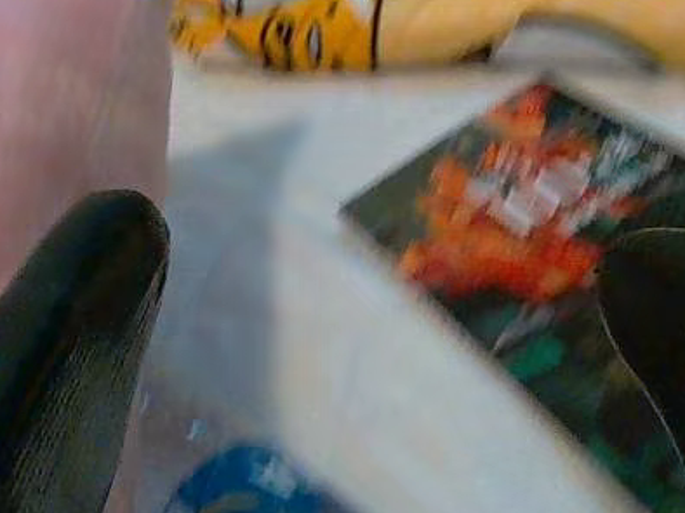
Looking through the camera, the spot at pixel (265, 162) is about 426 millimeters away.
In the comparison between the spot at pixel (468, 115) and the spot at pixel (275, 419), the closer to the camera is the spot at pixel (275, 419).
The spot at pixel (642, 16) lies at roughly 367 millimeters from the camera.
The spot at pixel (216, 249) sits 378 millimeters from the camera.
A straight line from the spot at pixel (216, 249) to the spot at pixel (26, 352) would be 316 millimeters long.
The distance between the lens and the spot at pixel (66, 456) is 68 millimeters.
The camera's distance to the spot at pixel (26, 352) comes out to 64 millimeters.
